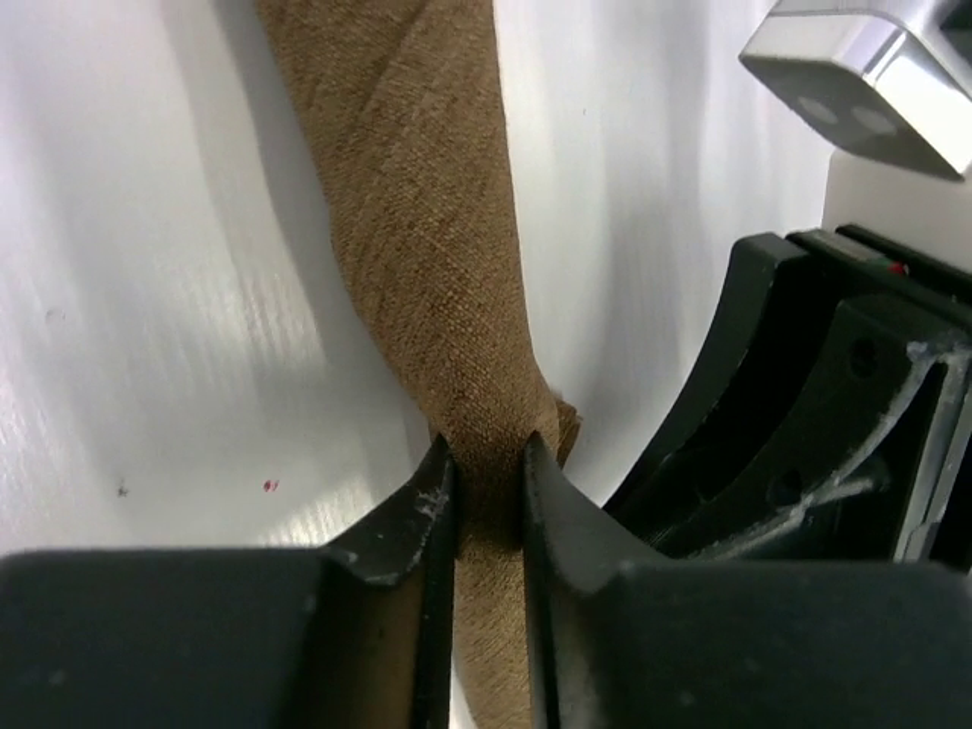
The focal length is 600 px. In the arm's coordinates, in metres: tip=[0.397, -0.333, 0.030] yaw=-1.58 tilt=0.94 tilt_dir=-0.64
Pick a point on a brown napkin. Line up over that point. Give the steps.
Brown napkin: pixel (392, 79)
Spot straight below the gripper: (445, 426)
Gap right in the picture ≈ -0.030 m
Gap up in the picture ≈ 0.078 m
Picture right, in the arm's axes = (cos(yaw), sin(yaw)) = (cos(-1.58), sin(-1.58)) = (-0.009, -1.000)
Picture up, in the arm's axes = (-sin(yaw), cos(yaw)) = (1.000, -0.009)
Move = gap right × picture right + gap up × picture up = -0.030 × (-0.009, -1.000) + 0.078 × (1.000, -0.009) = (0.078, 0.029) m
New position = tip + move = (0.397, -0.333) + (0.078, 0.029) = (0.475, -0.304) m
Length of the move = √(0.078² + 0.029²) = 0.083 m
Lined up before moving (within 0.02 m)? 0.083 ≥ 0.02, so no
